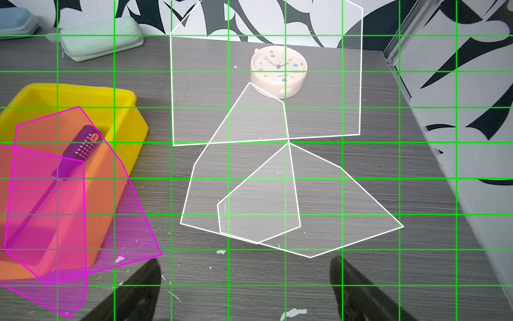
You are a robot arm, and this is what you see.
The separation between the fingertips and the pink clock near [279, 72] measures 14.1 inches.
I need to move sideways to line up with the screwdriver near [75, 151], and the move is 10.8 inches left.
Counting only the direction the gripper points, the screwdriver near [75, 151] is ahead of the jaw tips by 8.0 inches.
